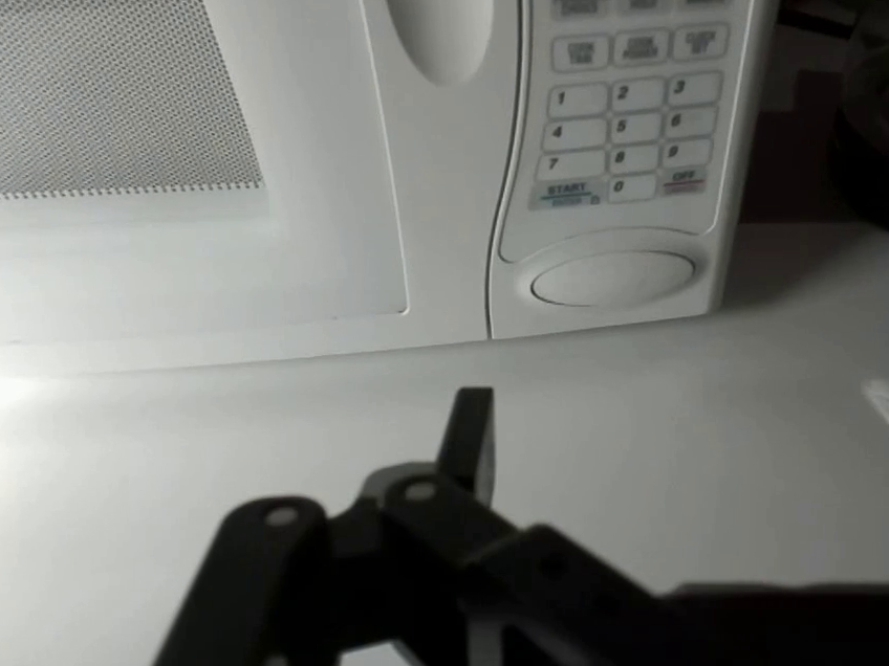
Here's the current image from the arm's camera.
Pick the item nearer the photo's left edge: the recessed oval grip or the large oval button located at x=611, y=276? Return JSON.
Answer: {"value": "the recessed oval grip"}
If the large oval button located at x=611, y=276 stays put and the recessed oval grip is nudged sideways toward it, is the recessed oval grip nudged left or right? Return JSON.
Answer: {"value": "right"}
